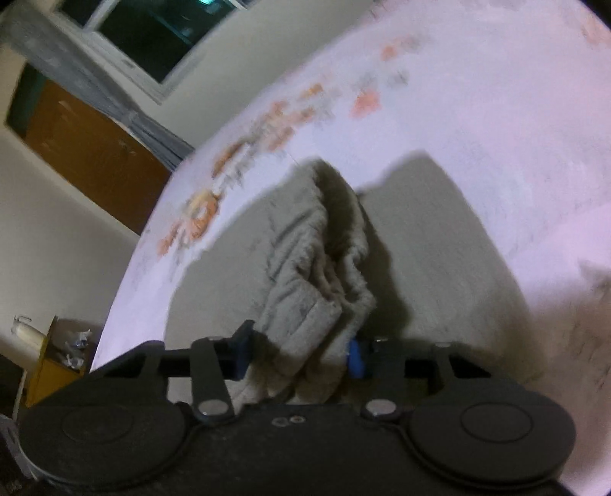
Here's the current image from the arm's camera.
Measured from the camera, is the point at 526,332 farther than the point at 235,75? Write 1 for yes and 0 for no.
0
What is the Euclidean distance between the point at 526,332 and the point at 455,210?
0.082 m
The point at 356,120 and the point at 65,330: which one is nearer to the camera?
the point at 356,120
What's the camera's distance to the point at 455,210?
0.150 m
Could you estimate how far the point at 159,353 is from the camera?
0.081 m
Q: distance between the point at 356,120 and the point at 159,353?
0.355 m
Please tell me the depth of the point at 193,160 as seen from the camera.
1.096 m
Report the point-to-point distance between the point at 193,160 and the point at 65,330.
1.531 m
